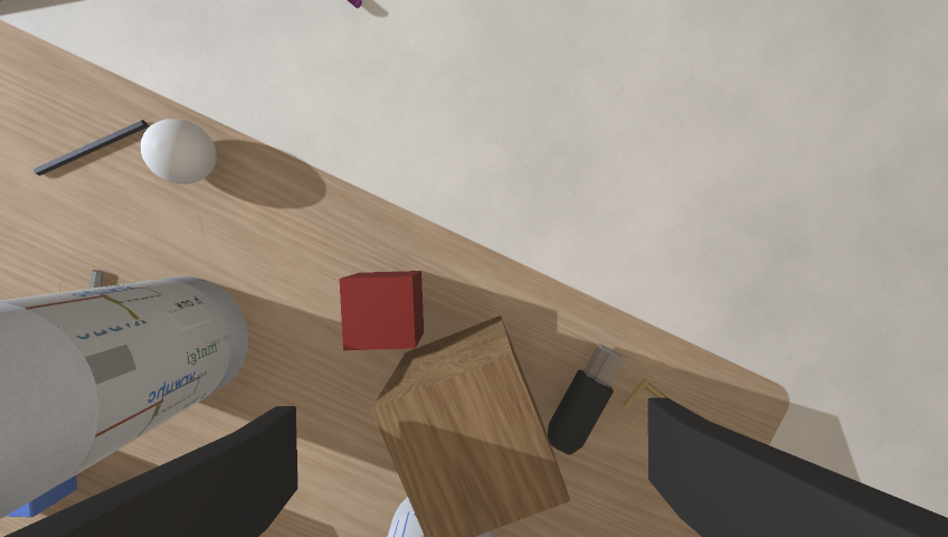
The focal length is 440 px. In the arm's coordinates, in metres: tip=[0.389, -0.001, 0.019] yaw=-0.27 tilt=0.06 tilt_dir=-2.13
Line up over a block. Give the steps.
Block: pixel (467, 434)
Spot straight below the gripper: (473, 422)
Error right in the picture ~ -0.002 m
Error up in the picture ~ -0.004 m
Picture right, in the arm's axes = (cos(yaw), sin(yaw)) = (cos(-0.27), sin(-0.27)) = (0.964, -0.267)
Picture up, in the arm's axes = (-sin(yaw), cos(yaw)) = (0.267, 0.964)
Move = error right * picture right + error up * picture up = -0.002 * (0.964, -0.267) + (-0.004) * (0.267, 0.964) = (-0.003, -0.003) m
New position = tip + move = (0.389, -0.001) + (-0.003, -0.003) = (0.386, -0.004) m
Distance to move = sqrt((-0.003)**2 + (-0.003)**2) = 0.004 m
Lined up before moving (within 0.02 m)? 0.004 < 0.02, so yes
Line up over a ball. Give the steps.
Ball: pixel (178, 151)
Spot straight below the gripper: (473, 422)
Error right in the picture ~ -0.115 m
Error up in the picture ~ 0.094 m
Picture right, in the arm's axes = (cos(yaw), sin(yaw)) = (cos(-0.27), sin(-0.27)) = (0.964, -0.267)
Picture up, in the arm's axes = (-sin(yaw), cos(yaw)) = (0.267, 0.964)
Move = error right * picture right + error up * picture up = -0.115 * (0.964, -0.267) + 0.094 * (0.267, 0.964) = (-0.086, 0.121) m
New position = tip + move = (0.389, -0.001) + (-0.086, 0.121) = (0.303, 0.120) m
Distance to move = sqrt((-0.086)**2 + 0.121**2) = 0.148 m
Lined up before moving (within 0.02 m)? 0.148 >= 0.02, so no
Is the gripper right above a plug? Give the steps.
Plug: pixel (585, 401)
Spot straight below the gripper: (473, 422)
Error right in the picture ~ 0.049 m
Error up in the picture ~ -0.015 m, ignoring height (the point only appears above the landing spot because of the viewpoint)
Picture right, in the arm's axes = (cos(yaw), sin(yaw)) = (cos(-0.27), sin(-0.27)) = (0.964, -0.267)
Picture up, in the arm's axes = (-sin(yaw), cos(yaw)) = (0.267, 0.964)
Move = error right * picture right + error up * picture up = 0.049 * (0.964, -0.267) + (-0.015) * (0.267, 0.964) = (0.043, -0.028) m
New position = tip + move = (0.389, -0.001) + (0.043, -0.028) = (0.432, -0.029) m
Distance to move = sqrt(0.043**2 + (-0.028)**2) = 0.051 m
Lined up (within 0.02 m)? 0.051 >= 0.02, so no
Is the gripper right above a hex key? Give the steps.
Hex key: pixel (640, 389)
Spot straight below the gripper: (473, 422)
Error right in the picture ~ 0.077 m
Error up in the picture ~ -0.014 m, ignoring height (the point only appears above the landing spot because of the viewpoint)
Picture right, in the arm's axes = (cos(yaw), sin(yaw)) = (cos(-0.27), sin(-0.27)) = (0.964, -0.267)
Picture up, in the arm's axes = (-sin(yaw), cos(yaw)) = (0.267, 0.964)
Move = error right * picture right + error up * picture up = 0.077 * (0.964, -0.267) + (-0.014) * (0.267, 0.964) = (0.070, -0.034) m
New position = tip + move = (0.389, -0.001) + (0.070, -0.034) = (0.459, -0.035) m
Distance to move = sqrt(0.070**2 + (-0.034)**2) = 0.078 m
Lined up (within 0.02 m)? 0.078 >= 0.02, so no
